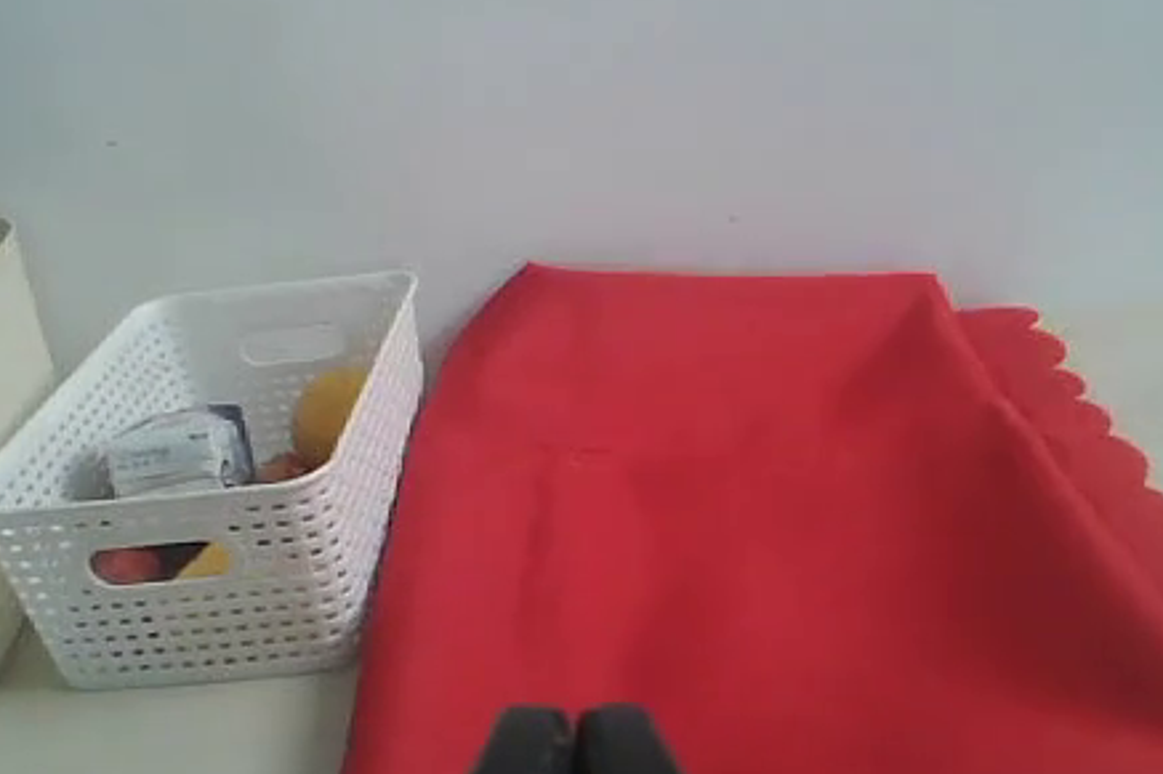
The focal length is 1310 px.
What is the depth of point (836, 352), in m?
0.651
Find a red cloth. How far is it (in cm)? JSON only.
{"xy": [815, 517], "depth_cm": 54.3}
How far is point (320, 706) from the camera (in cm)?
49.4
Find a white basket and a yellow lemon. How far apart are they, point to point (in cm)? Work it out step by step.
White basket: pixel (283, 610), depth: about 49.8 cm
Yellow lemon: pixel (331, 397), depth: about 61.2 cm
Difference in the image plane: about 8.4 cm
Depth difference = 61.2 - 49.8 = 11.4 cm
Straight-line distance = sqrt(difference in the image plane^2 + depth difference^2) = sqrt(8.4^2 + 11.4^2) = 14.2 cm
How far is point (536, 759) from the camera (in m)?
0.103
